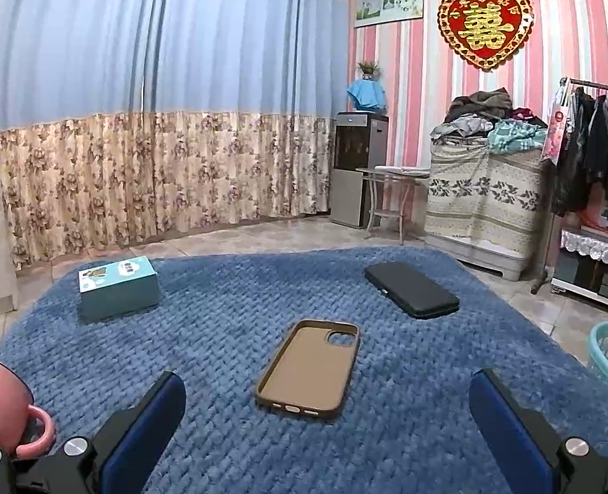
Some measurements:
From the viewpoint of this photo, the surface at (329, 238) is 2.67m away.
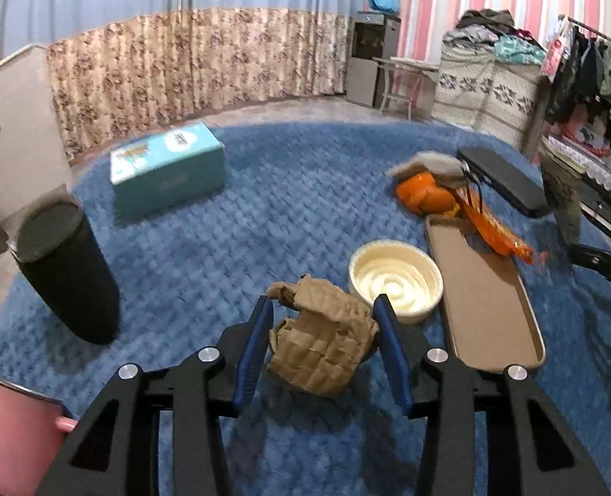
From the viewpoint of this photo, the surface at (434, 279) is 0.17m away.
